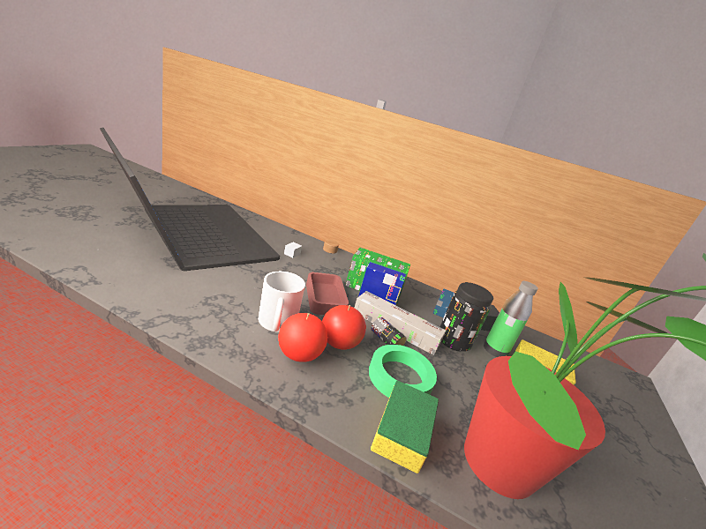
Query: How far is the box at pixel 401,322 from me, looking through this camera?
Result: ~68.3 centimeters.
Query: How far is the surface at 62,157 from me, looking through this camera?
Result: ~110.3 centimeters.
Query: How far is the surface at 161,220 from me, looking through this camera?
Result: ~86.3 centimeters.
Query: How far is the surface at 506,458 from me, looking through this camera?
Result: ~42.2 centimeters.
